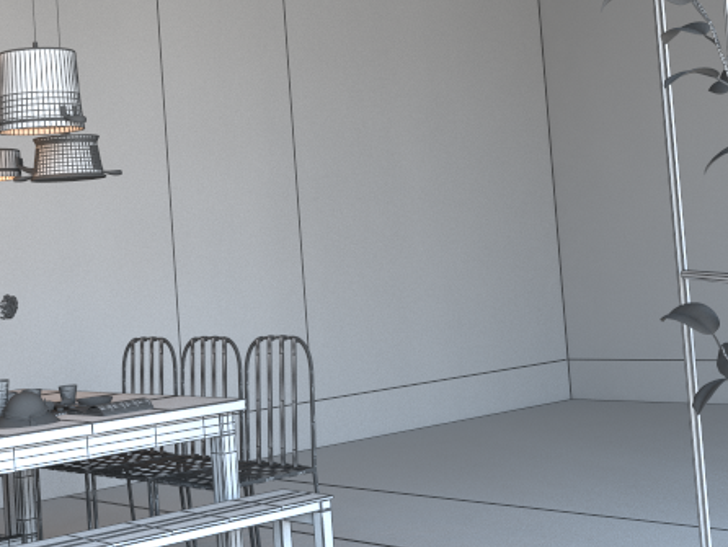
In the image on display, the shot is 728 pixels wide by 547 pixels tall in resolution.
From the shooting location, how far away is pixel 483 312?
11.0m

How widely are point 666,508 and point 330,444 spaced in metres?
3.67

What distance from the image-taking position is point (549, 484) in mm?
7661

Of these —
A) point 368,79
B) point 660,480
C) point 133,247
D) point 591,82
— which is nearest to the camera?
point 660,480

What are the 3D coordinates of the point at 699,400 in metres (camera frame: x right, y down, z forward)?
(0.79, 0.30, 3.42)

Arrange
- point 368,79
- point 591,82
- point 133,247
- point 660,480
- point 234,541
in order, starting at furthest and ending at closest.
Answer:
point 591,82 > point 368,79 > point 133,247 > point 660,480 > point 234,541

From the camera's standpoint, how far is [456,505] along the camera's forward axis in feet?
23.9

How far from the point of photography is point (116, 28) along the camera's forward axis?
9080 millimetres

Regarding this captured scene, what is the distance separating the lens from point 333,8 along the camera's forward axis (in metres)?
10.1

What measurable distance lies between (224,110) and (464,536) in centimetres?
401

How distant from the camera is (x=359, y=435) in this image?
1017 cm

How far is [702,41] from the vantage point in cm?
1021

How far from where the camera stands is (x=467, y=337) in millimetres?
10837

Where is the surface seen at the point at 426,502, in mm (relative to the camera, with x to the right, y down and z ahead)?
(324, 1154, 7463)

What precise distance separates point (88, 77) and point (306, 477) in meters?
2.76

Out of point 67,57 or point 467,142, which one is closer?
point 67,57

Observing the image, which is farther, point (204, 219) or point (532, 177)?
point (532, 177)

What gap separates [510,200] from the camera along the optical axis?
1117 centimetres

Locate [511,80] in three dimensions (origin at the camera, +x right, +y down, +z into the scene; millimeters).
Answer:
(1157, -1509, 11231)

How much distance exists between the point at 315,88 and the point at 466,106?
1419mm

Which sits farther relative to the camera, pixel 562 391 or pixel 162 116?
pixel 562 391

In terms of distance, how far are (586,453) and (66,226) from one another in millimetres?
3389

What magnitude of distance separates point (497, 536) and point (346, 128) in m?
4.39
